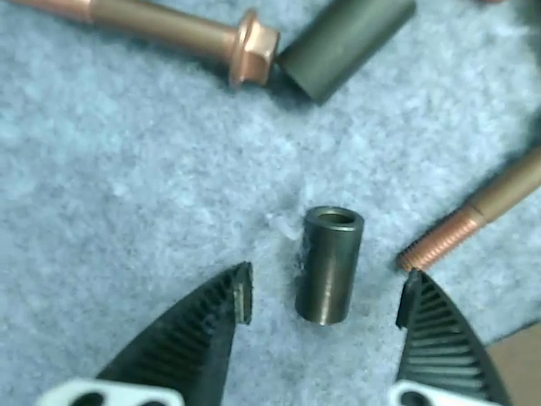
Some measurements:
Depth of the sleeve from the viewer (mm)? Leave out the unit.
112
Depth of the long bolt from the viewer (mm)? Leave out the unit.
97
How long does the sleeve measure from end to end (mm)? Leave out the unit.
37
How wide is the sleeve, for grasping purposes (mm)? Leave out the unit.
17
In the actual world, the sleeve at x=330, y=265 is how far from the long bolt at x=161, y=25 (mm)? Leave out the unit.
79
